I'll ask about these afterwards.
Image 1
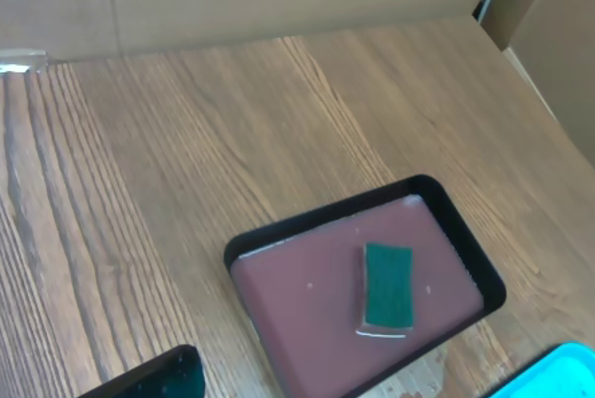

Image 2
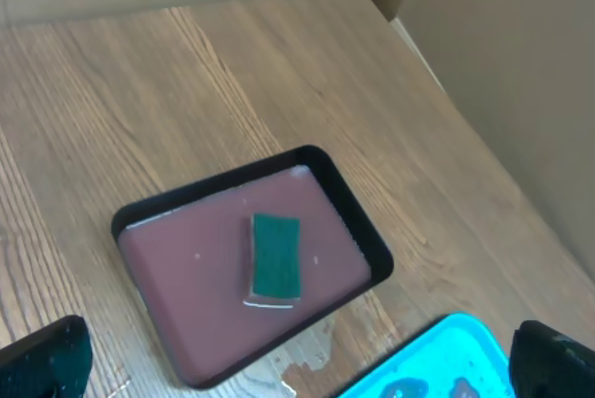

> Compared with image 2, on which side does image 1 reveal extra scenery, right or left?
left
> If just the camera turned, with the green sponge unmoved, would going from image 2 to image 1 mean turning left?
yes
